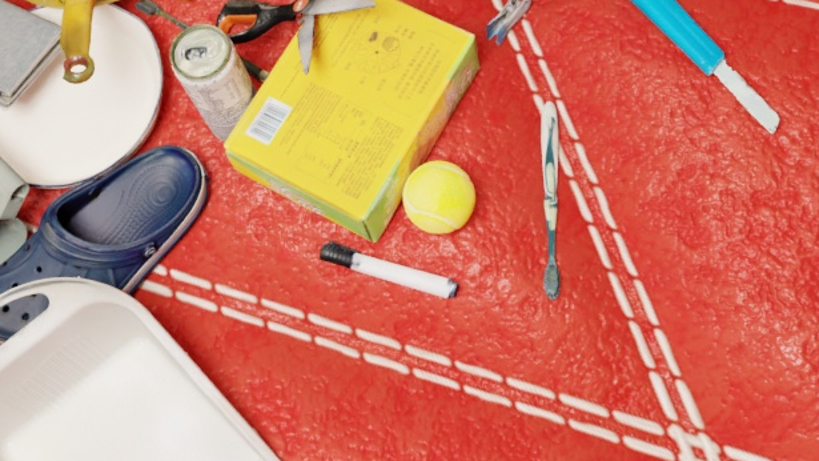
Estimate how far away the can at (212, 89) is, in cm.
113.2
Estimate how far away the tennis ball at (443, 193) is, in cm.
110.0
